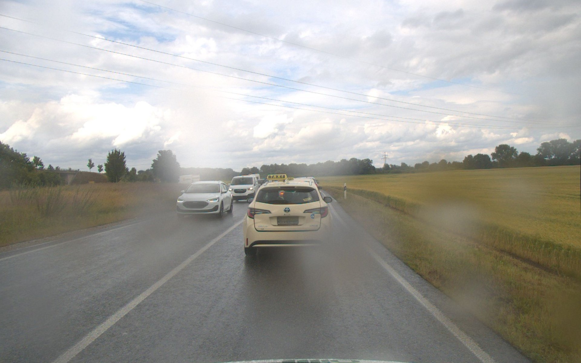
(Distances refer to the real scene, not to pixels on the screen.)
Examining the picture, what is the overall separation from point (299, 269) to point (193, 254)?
2557mm

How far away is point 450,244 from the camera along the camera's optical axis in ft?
39.8

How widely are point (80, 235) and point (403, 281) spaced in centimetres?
1027

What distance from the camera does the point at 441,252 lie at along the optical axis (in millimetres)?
9842

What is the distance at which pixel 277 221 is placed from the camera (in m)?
8.74

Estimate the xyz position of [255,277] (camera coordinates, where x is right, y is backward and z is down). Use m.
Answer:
(-0.62, -7.69, 1.49)

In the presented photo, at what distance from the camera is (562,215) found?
19882 millimetres

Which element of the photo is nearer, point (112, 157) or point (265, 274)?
point (265, 274)

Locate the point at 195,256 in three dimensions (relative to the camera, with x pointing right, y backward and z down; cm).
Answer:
(-200, -976, 149)

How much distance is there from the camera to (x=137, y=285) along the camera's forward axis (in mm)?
7084

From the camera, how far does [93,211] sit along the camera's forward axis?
76.4ft

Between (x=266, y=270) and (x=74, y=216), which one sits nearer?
(x=266, y=270)

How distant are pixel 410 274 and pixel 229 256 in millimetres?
3603

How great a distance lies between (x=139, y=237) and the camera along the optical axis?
13046 mm

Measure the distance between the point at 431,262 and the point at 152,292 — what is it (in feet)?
16.0

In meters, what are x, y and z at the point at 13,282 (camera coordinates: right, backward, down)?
(-4.29, -7.43, 1.50)

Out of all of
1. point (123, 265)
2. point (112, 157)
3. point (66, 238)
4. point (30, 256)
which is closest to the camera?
point (123, 265)

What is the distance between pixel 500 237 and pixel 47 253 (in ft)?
40.6

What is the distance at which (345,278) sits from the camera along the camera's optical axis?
24.7 ft

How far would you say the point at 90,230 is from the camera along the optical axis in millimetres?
15422

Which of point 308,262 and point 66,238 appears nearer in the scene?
point 308,262

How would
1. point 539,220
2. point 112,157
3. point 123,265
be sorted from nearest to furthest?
point 123,265, point 539,220, point 112,157

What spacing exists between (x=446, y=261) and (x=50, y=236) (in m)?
11.5
